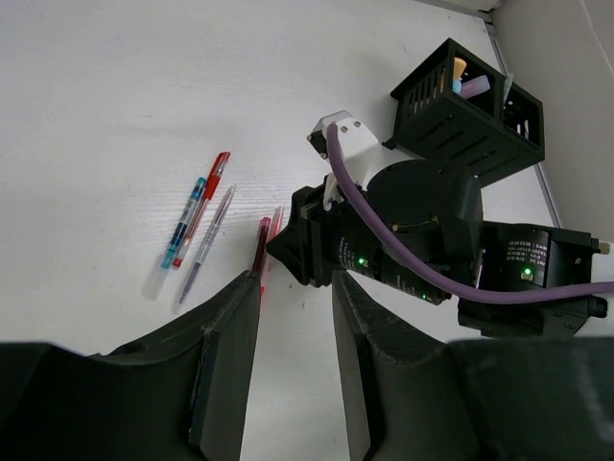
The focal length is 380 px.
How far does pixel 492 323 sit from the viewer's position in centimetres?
25.5

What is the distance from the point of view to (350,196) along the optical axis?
9.65 inches

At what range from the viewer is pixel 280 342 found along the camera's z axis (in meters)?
0.418

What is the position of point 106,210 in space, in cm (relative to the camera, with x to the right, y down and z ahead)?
(-20.4, -2.5, 37.6)

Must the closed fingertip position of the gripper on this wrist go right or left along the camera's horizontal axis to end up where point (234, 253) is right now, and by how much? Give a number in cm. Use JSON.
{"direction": "left", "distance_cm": 7.9}

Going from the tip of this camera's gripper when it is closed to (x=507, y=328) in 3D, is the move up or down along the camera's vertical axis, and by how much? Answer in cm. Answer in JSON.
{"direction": "down", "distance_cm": 4.6}

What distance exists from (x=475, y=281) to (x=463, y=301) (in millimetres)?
17

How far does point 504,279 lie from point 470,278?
2.4 cm

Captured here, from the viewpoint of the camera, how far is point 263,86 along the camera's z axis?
1.638 ft

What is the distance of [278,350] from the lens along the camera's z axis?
41.5 centimetres

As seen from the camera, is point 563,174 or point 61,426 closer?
point 61,426

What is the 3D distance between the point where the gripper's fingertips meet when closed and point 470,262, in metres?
0.152

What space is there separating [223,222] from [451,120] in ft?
1.053

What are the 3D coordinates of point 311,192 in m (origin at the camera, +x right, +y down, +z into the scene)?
(0.001, -0.037, 0.323)

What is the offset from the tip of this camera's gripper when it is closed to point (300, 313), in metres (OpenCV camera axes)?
(-0.005, 0.074, 0.288)

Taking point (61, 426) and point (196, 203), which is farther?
point (196, 203)

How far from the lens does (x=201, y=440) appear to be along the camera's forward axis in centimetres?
7.3

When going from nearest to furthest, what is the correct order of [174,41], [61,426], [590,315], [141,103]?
[61,426], [590,315], [141,103], [174,41]

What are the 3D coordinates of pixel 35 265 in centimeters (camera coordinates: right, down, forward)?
(-25.0, 2.7, 33.8)

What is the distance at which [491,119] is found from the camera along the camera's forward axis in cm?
48.5

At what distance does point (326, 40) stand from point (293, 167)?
0.234 metres

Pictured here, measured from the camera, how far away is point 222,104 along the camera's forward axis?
1.526 ft

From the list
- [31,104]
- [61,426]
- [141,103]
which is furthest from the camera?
[141,103]

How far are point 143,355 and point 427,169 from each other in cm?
21.5

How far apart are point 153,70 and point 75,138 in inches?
4.87

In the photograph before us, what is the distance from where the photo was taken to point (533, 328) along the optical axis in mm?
248

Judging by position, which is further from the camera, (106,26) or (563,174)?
(563,174)
